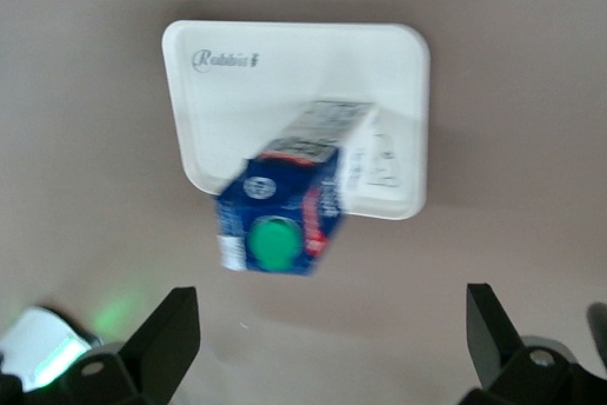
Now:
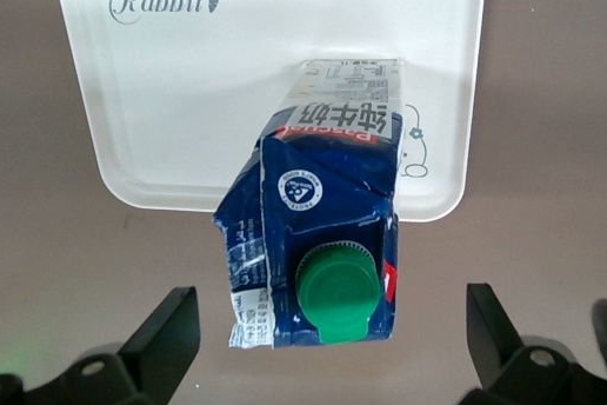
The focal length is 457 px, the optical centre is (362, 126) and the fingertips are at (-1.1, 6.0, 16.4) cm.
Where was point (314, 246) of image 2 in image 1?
[264, 218]
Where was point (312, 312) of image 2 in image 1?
[259, 251]
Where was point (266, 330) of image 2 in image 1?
[242, 260]
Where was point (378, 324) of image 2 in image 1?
[298, 264]
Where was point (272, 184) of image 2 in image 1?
[247, 183]
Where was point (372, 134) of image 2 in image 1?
[310, 160]
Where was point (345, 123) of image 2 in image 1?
[301, 151]
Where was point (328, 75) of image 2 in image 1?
[318, 115]
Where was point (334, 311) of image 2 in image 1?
[270, 252]
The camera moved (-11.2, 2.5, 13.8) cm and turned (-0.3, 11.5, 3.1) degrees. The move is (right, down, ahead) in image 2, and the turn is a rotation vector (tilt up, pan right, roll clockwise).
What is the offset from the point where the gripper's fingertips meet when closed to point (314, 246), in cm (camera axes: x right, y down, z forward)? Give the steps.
Same point in image 1: (264, 218)
Lens distortion: small
Corrected for the turn = (264, 218) rotated by (0.3, -11.5, -3.1) degrees = (168, 230)
Disparity in x = 168 − 314 = -146 px
Pixels from centre = 168 − 362 = -194 px
Depth = (focal length × move right − pixels from centre × move ahead) ÷ disparity = (457 × (-11.2) − (-194) × 13.8) ÷ (-146) = (-5118.4 − (-2677.2)) ÷ (-146) = -2441.2 ÷ (-146) = 16.7 cm
Right of the camera = (x − centre x) × depth ÷ focal length = (314 − 362) × 16.7 ÷ 457 = -1.8 cm
Down from the camera = (y − centre y) × depth ÷ focal length = (246 − 126) × 16.7 ÷ 457 = 4.4 cm
Offset = (right, down, depth) − fingertips = (-1.8, 4.4, 16.7) − (-1.1, 6.0, 16.4) = (-0.7, -1.6, 0.3) cm
Between the fingers? maybe
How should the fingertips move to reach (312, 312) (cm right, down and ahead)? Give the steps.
Same point in image 1: (259, 251)
Lens distortion: small
Corrected for the turn = (259, 251) rotated by (0.3, -11.5, -3.1) degrees = (164, 265)
Disparity in x = 164 − 312 = -148 px
Pixels from centre = 164 − 362 = -198 px
Depth = (focal length × move right − pixels from centre × move ahead) ÷ disparity = (457 × (-11.2) − (-198) × 13.8) ÷ (-148) = (-5118.4 − (-2732.4)) ÷ (-148) = -2386 ÷ (-148) = 16.1 cm
Right of the camera = (x − centre x) × depth ÷ focal length = (312 − 362) × 16.1 ÷ 457 = -1.8 cm
Down from the camera = (y − centre y) × depth ÷ focal length = (312 − 126) × 16.1 ÷ 457 = 6.6 cm
Offset = (right, down, depth) − fingertips = (-1.8, 6.6, 16.1) − (-1.1, 6.0, 16.4) = (-0.7, 0.6, -0.3) cm
Between the fingers? yes
